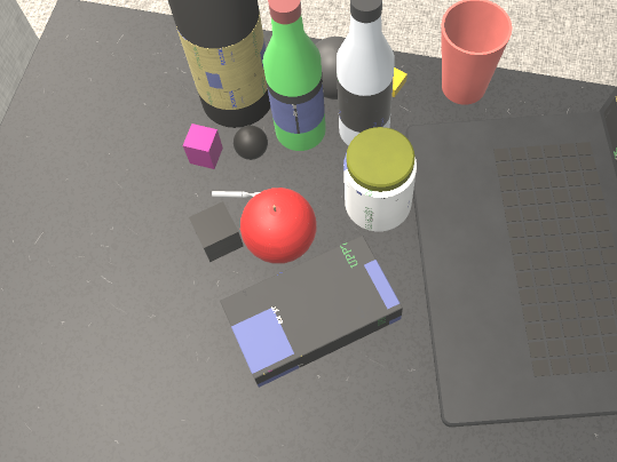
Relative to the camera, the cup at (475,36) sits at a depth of 901 mm.
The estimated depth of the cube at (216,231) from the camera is 841 mm.
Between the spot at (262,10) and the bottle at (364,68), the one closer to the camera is the bottle at (364,68).
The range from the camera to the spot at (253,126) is 898 mm.
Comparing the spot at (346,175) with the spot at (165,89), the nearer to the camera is the spot at (346,175).
